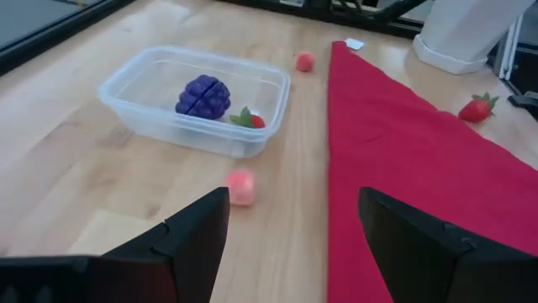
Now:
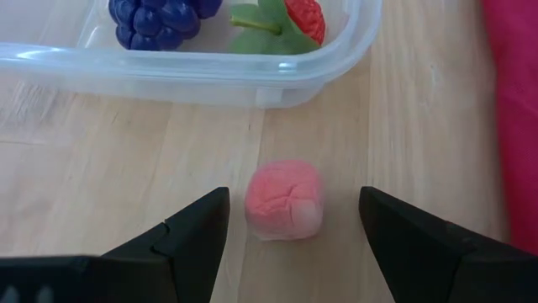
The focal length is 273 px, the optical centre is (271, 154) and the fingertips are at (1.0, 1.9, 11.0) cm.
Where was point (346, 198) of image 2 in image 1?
[266, 199]
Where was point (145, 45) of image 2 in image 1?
[194, 115]
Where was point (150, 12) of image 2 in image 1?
[203, 102]
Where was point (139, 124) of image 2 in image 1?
[171, 157]
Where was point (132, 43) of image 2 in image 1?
[188, 112]
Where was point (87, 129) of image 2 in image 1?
[142, 154]
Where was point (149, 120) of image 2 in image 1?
[177, 155]
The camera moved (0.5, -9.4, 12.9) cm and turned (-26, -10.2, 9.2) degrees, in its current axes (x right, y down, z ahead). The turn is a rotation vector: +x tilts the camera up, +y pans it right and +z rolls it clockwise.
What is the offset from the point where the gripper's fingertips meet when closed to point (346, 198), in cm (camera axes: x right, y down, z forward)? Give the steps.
Same point in image 1: (266, 199)
Lens distortion: small
Corrected for the turn = (266, 199) rotated by (26, 10.2, -9.2) degrees = (313, 68)
Shift in y = 68 − 198 = -130 px
Pixels from centre = 68 − 154 = -86 px
Depth = (focal length × move down − pixels from centre × move ahead) ÷ shift = (273 × (-9.4) − (-86) × 12.9) ÷ (-130) = (-2566.2 − (-1109.4)) ÷ (-130) = -1456.8 ÷ (-130) = 11.2 cm
Right of the camera = (x − centre x) × depth ÷ focal length = (346 − 271) × 11.2 ÷ 273 = 3.1 cm
Down from the camera = (y − centre y) × depth ÷ focal length = (198 − 154) × 11.2 ÷ 273 = 1.8 cm
Offset = (right, down, depth) − fingertips = (3.1, 1.8, 11.2) − (1.0, 1.9, 11.0) = (2.1, -0.1, 0.2) cm
Between the fingers? maybe
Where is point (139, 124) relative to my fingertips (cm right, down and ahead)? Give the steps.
Same point in image 1: (171, 157)
Lens distortion: small
Corrected for the turn = (171, 157) rotated by (26, 10.2, -9.2) degrees = (209, 42)
Shift in y = 42 − 124 = -82 px
Pixels from centre = 42 − 154 = -112 px
Depth = (focal length × move down − pixels from centre × move ahead) ÷ shift = (273 × (-9.4) − (-112) × 12.9) ÷ (-82) = (-2566.2 − (-1444.8)) ÷ (-82) = -1121.4 ÷ (-82) = 13.7 cm
Right of the camera = (x − centre x) × depth ÷ focal length = (139 − 271) × 13.7 ÷ 273 = -6.6 cm
Down from the camera = (y − centre y) × depth ÷ focal length = (124 − 154) × 13.7 ÷ 273 = -1.5 cm
Offset = (right, down, depth) − fingertips = (-6.6, -1.5, 13.7) − (1.0, 1.9, 11.0) = (-7.6, -3.4, 2.7) cm
Between the fingers? no
